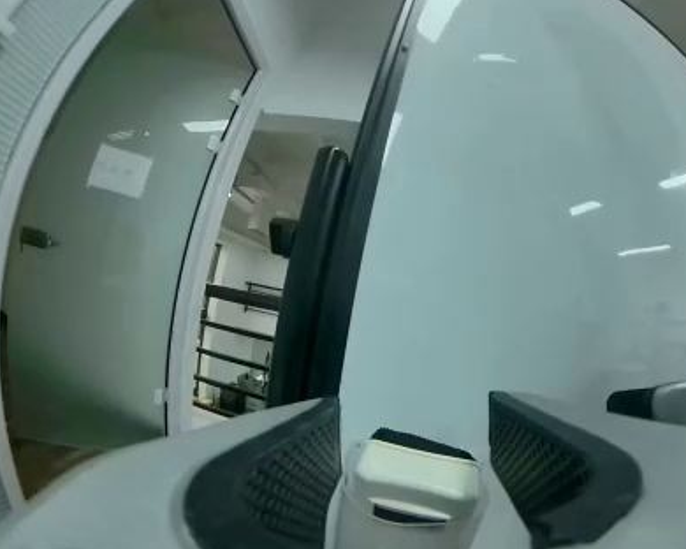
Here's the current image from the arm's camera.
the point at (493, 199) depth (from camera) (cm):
15.7
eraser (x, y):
(410, 479)
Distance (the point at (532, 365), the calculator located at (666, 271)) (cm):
No calculator visible
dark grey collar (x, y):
No dark grey collar visible
